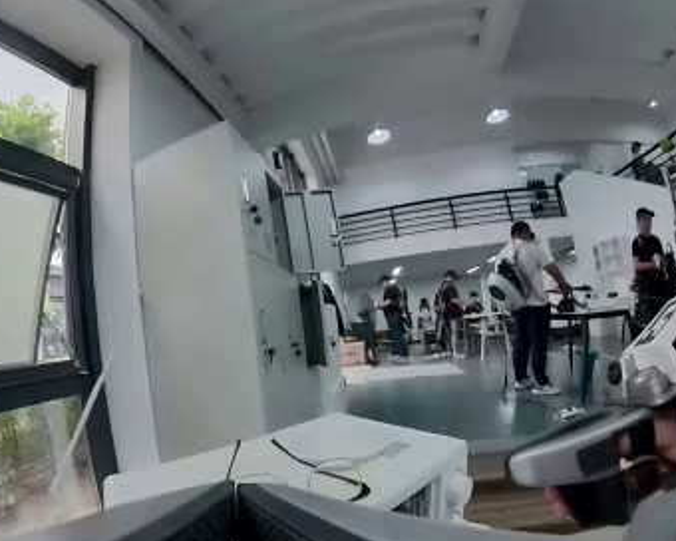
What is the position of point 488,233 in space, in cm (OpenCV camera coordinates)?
(311.7, -81.5, 650.5)

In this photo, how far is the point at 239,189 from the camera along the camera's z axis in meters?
0.890

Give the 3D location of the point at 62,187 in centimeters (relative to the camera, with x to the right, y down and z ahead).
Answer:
(-103.9, -40.1, 87.2)

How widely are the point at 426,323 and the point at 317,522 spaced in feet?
20.648

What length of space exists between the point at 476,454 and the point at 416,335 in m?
4.411

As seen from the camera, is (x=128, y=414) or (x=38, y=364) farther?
(x=128, y=414)

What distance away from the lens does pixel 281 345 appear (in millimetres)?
1015

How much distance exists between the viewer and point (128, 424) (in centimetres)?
79.5

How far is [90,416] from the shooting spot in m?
0.781

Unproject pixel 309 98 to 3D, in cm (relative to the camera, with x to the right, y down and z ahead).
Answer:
(-15.0, -131.5, 226.0)

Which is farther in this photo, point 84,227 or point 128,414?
point 84,227

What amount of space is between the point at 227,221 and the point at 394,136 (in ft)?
21.184

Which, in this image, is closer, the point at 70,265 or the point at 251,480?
the point at 251,480

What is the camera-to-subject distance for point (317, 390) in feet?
4.827

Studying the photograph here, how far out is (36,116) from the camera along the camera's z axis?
0.836m

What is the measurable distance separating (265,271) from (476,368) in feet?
13.296

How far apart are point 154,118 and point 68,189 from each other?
0.518 metres

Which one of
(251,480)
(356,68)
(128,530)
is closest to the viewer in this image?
(128,530)

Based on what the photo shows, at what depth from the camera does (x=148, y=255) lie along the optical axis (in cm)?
88.2

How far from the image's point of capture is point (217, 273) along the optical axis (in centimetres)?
83.8

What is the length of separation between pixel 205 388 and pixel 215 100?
6.159ft

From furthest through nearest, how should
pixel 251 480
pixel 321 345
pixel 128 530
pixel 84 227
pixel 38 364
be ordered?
pixel 321 345 → pixel 84 227 → pixel 38 364 → pixel 251 480 → pixel 128 530

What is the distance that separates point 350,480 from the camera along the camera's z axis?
0.888ft
